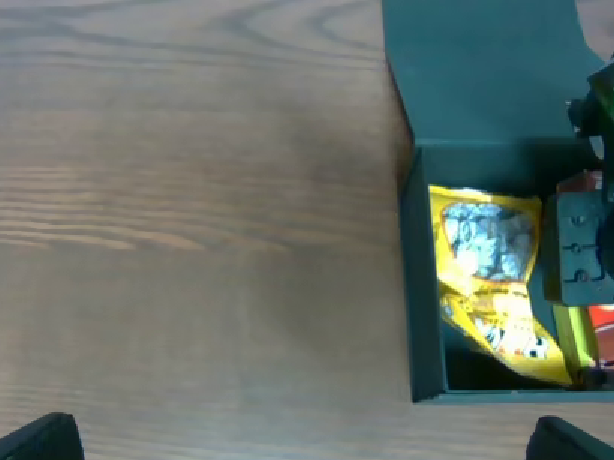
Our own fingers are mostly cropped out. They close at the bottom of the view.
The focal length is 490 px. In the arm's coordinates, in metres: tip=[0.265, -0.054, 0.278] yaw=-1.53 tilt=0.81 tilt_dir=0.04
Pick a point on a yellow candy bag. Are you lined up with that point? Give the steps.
Yellow candy bag: at (482, 224)
Where the gripper would land if lowered straight down: (298, 446)
Gap right in the picture ≈ 0.143 m
Gap up in the picture ≈ 0.165 m
Picture right, in the arm's axes = (cos(yaw), sin(yaw)) = (cos(-1.53), sin(-1.53)) = (0.041, -0.999)
Picture up, in the arm's axes = (-sin(yaw), cos(yaw)) = (0.999, 0.041)
Move = gap right · picture right + gap up · picture up = 0.143 · (0.041, -0.999) + 0.165 · (0.999, 0.041) = (0.171, -0.136) m
Target = tip + move = (0.265, -0.054) + (0.171, -0.136) = (0.436, -0.190) m
Distance to move = √(0.171² + (-0.136)²) = 0.218 m
Lined up (within 0.02 m)? 0.218 ≥ 0.02, so no
